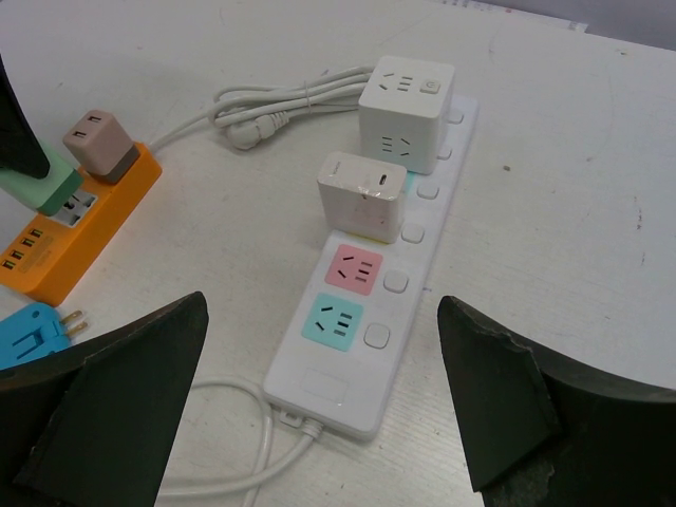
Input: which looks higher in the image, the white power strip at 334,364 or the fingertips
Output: The fingertips
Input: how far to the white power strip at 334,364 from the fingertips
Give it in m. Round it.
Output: 0.13 m
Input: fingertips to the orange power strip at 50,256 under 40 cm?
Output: Yes
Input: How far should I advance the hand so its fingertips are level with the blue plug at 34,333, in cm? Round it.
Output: 7 cm
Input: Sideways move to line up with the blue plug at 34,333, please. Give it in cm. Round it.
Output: 22 cm to the left
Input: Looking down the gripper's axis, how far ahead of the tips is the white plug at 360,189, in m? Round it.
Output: 0.12 m
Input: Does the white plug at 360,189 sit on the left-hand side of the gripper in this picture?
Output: No
